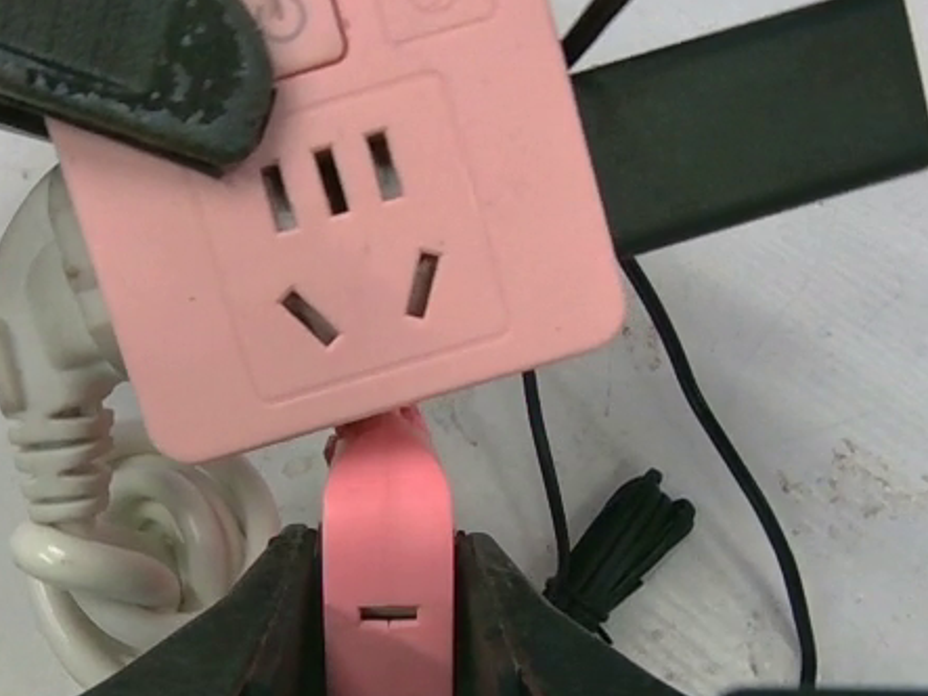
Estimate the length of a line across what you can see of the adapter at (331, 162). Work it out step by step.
Physical size ≈ 5.8 cm
Edge pixels: (85, 230), (572, 97)
Size in pixels = √((572 - 85)² + (230 - 97)²) = 505 px
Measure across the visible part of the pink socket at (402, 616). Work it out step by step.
Physical size ≈ 1.6 cm
Edge pixels: (325, 616), (453, 616)
Size in pixels = 453 - 325 = 128 px
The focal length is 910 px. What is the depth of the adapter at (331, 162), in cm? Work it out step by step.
Distance from the camera = focal length · physical size / size in pixels = 910 · 5.8 / 505 = 10.5 cm
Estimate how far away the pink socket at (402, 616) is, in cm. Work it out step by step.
Distance from the camera = focal length · physical size / size in pixels = 910 · 1.6 / 128 = 11.4 cm
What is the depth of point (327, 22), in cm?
10.1
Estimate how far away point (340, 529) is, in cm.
11.4
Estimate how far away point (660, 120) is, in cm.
12.3
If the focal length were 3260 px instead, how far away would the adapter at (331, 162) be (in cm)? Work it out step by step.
Distance from the camera = focal length · physical size / size in pixels = 3260 · 5.8 / 505 = 37.4 cm
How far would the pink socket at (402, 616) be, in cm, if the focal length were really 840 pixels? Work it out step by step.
Distance from the camera = focal length · physical size / size in pixels = 840 · 1.6 / 128 = 10.5 cm
